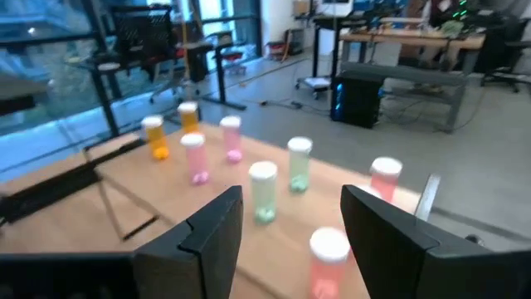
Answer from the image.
**Question:** Name the horizontal direction in the image that the pink bottle seen at (192,140) should be moved to align with the gripper.
**Answer:** right

**Question:** The pink bottle seen at (192,140) stays put; if you carried the pale teal medicine bottle seen at (299,144) there, would you move it right or left across the image?
**Answer:** left

